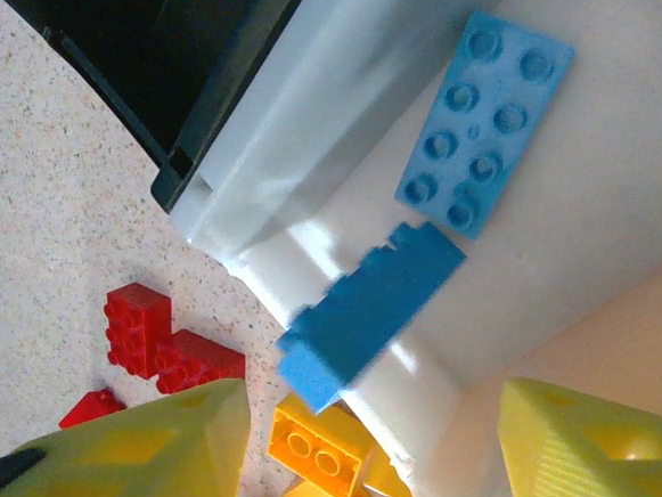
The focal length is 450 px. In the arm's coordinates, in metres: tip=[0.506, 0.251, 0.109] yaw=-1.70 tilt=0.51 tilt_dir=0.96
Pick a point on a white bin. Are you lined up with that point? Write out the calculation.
White bin: at (593, 219)
Where the gripper would land: (475, 277)
Offset right in the picture ≈ 0.038 m
Offset up in the picture ≈ 0.026 m
Picture right, in the arm's axes = (cos(yaw), sin(yaw)) = (cos(-1.70), sin(-1.70)) = (-0.129, -0.992)
Picture up, in the arm's axes = (-sin(yaw), cos(yaw)) = (0.992, -0.129)
Move = offset right · picture right + offset up · picture up = 0.038 · (-0.129, -0.992) + 0.026 · (0.992, -0.129) = (0.021, -0.041) m
Target = tip + move = (0.506, 0.251) + (0.021, -0.041) = (0.527, 0.210) m
Distance to move = √(0.021² + (-0.041)²) = 0.046 m
Lined up (within 0.02 m)? 0.046 ≥ 0.02, so no
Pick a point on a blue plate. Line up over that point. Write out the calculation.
Blue plate: at (484, 122)
Where the gripper would land: (475, 277)
Offset right in the picture ≈ 0.005 m
Offset up in the picture ≈ 0.057 m
Picture right, in the arm's axes = (cos(yaw), sin(yaw)) = (cos(-1.70), sin(-1.70)) = (-0.129, -0.992)
Picture up, in the arm's axes = (-sin(yaw), cos(yaw)) = (0.992, -0.129)
Move = offset right · picture right + offset up · picture up = 0.005 · (-0.129, -0.992) + 0.057 · (0.992, -0.129) = (0.056, -0.012) m
Target = tip + move = (0.506, 0.251) + (0.056, -0.012) = (0.562, 0.239) m
Distance to move = √(0.056² + (-0.012)²) = 0.057 m
Lined up before the move (within 0.02 m)? 0.057 ≥ 0.02, so no
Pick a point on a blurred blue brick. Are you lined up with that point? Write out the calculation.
Blurred blue brick: at (370, 312)
Where the gripper would land: (475, 277)
Offset right in the picture ≈ -0.018 m
Offset up in the picture ≈ 0.004 m
Picture right, in the arm's axes = (cos(yaw), sin(yaw)) = (cos(-1.70), sin(-1.70)) = (-0.129, -0.992)
Picture up, in the arm's axes = (-sin(yaw), cos(yaw)) = (0.992, -0.129)
Move = offset right · picture right + offset up · picture up = -0.018 · (-0.129, -0.992) + 0.004 · (0.992, -0.129) = (0.006, 0.017) m
Target = tip + move = (0.506, 0.251) + (0.006, 0.017) = (0.512, 0.268) m
Distance to move = √(0.006² + 0.017²) = 0.018 m
Lined up (within 0.02 m)? 0.018 < 0.02, so yes
